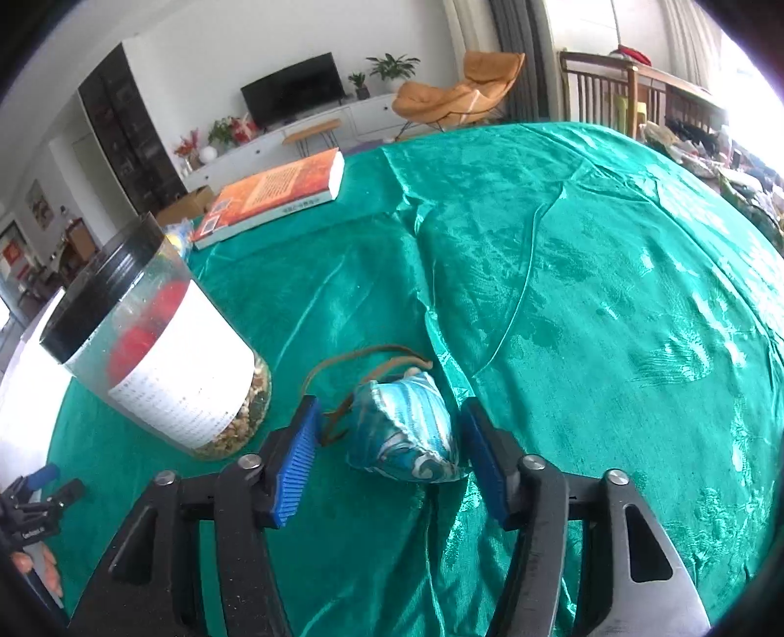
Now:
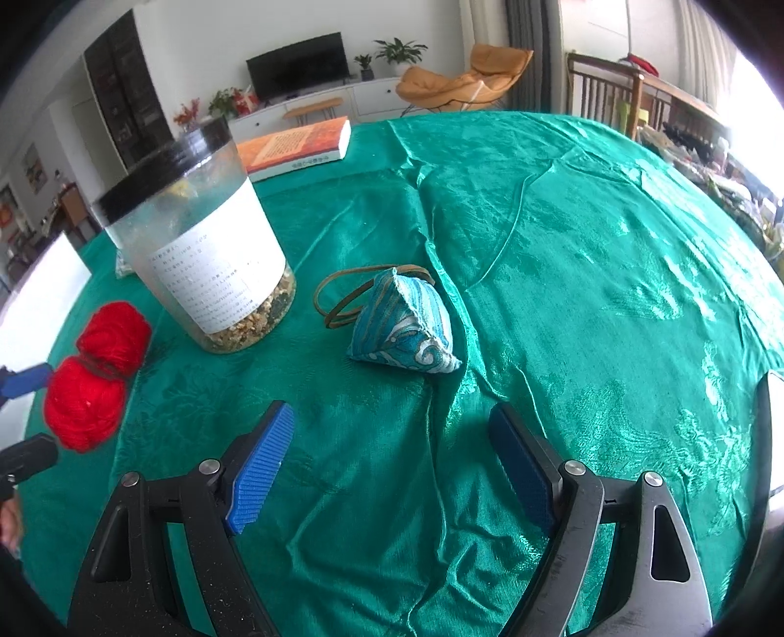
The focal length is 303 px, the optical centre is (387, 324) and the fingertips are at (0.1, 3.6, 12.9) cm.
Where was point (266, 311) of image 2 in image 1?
[246, 416]
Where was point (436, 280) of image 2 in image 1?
[436, 367]
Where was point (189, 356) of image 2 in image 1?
[182, 463]
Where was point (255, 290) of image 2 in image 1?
[227, 402]
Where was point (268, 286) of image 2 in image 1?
[241, 391]
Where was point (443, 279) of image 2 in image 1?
[445, 365]
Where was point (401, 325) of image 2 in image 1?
[390, 443]
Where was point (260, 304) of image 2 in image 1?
[237, 412]
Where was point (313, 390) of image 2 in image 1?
[308, 499]
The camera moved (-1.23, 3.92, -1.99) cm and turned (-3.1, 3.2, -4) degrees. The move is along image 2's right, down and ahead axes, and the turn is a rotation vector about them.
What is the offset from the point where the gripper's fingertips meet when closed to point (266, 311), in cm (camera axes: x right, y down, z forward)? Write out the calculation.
Same point in image 1: (246, 416)
Lens distortion: too large to triangulate
Estimated depth: about 16.3 cm
Right of the camera: about -6.9 cm
Down from the camera: about -0.7 cm
Offset = (right, down, depth) - fingertips = (-6.9, -0.7, 16.3) - (0.1, 3.6, 12.9) = (-7.0, -4.3, 3.4) cm
Between the fingers? no
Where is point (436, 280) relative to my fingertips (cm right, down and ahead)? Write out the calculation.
Same point in image 1: (436, 367)
Lens distortion: small
Without the rotation = (436, 367) rotated by (3.1, -3.2, 4) degrees = (416, 353)
Parallax in y = 353 - 280 = 73 px
Pixels from centre = 353 - 324 = 29 px
Depth = (focal length * move down - pixels from centre * move ahead) / parallax = (303 * 3.92 - 29 * (-1.99)) / 73 = (1187.76 - (-57.71)) / 73 = 1245.47 / 73 = 17.1 cm
Right of the camera = (x - centre x) * depth / focal length = (436 - 387) * 17.1 / 303 = 2.8 cm
Down from the camera = (y - centre y) * depth / focal length = (280 - 324) * 17.1 / 303 = -2.5 cm
Offset = (right, down, depth) - fingertips = (2.8, -2.5, 17.1) - (0.1, 3.6, 12.9) = (2.7, -6.1, 4.2) cm
Between the fingers? no
